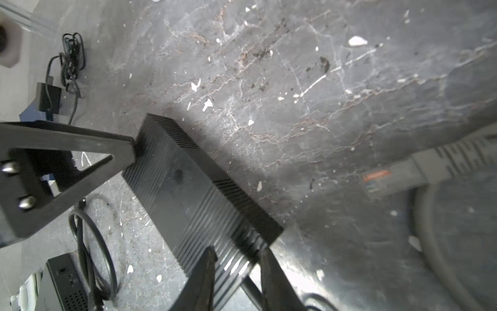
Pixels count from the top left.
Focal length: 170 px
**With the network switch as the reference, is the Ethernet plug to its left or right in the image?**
right

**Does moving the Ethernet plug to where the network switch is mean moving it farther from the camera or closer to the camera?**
farther

